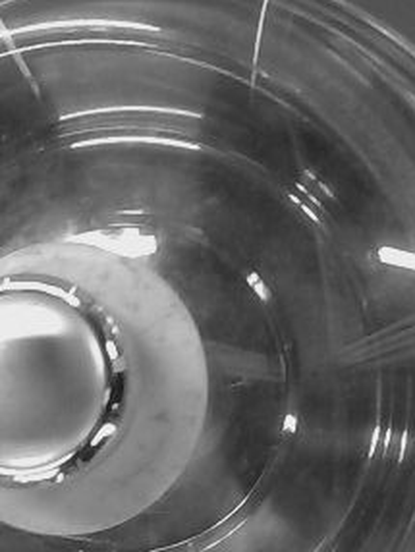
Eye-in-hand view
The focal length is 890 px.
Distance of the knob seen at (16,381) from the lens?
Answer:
approx. 18.0 centimeters
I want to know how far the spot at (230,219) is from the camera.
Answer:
approx. 32.7 centimeters
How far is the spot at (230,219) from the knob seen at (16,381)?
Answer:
approx. 16.0 centimeters
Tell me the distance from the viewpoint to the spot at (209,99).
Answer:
approx. 29.0 centimeters
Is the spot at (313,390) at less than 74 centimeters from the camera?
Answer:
yes
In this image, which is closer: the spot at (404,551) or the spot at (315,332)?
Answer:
the spot at (404,551)
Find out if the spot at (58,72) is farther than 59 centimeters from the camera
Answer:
no
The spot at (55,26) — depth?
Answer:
approx. 27.5 centimeters
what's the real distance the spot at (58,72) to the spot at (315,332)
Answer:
approx. 12.2 centimeters
